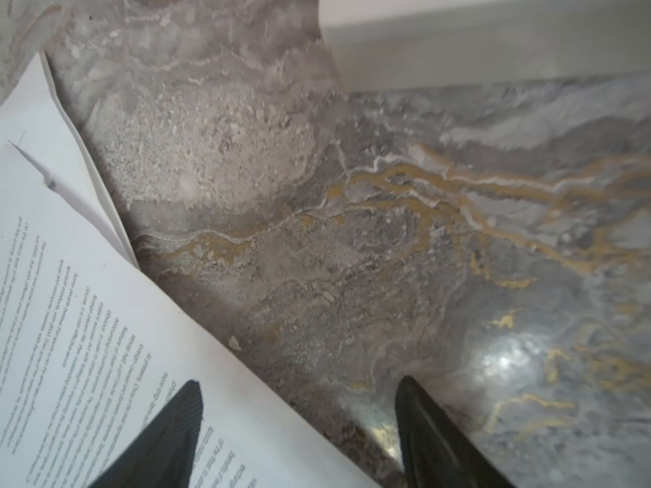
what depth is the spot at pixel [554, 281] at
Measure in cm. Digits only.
9.5

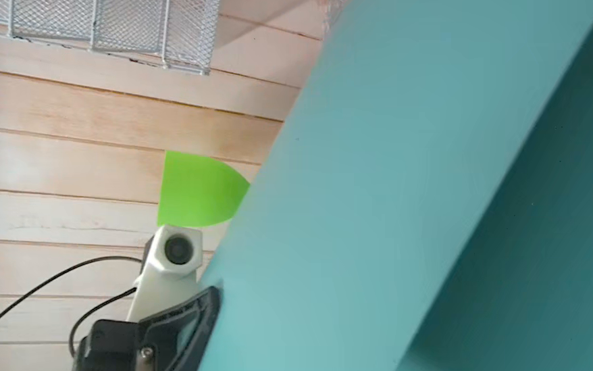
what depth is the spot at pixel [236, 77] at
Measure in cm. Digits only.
63.5

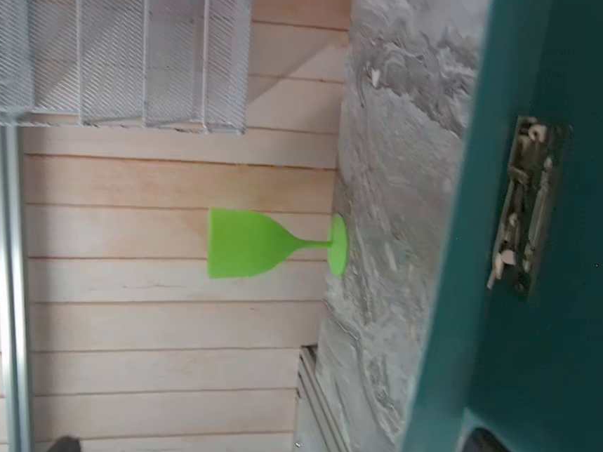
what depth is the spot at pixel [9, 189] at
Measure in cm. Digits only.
57.7

